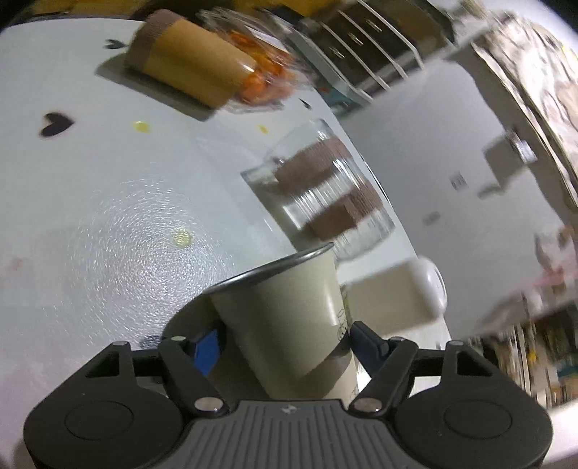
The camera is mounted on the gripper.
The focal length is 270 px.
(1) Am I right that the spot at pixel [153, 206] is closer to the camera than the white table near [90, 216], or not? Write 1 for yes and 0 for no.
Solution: 0
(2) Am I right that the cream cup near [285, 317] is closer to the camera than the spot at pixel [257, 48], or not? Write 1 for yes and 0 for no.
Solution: 1
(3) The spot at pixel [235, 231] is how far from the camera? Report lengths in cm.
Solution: 21.5 cm
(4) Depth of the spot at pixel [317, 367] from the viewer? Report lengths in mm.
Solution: 126 mm
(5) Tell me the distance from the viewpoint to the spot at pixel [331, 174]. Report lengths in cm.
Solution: 23.2 cm
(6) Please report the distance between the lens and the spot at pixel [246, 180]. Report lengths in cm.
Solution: 24.7 cm
